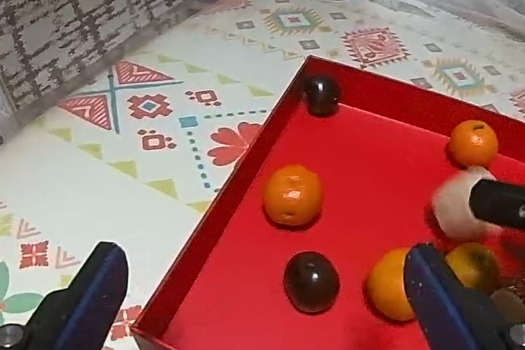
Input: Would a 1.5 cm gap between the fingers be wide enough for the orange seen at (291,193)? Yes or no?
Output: no
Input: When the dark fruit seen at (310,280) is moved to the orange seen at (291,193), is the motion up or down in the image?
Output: up
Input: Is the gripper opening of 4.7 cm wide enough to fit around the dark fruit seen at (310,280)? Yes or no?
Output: yes
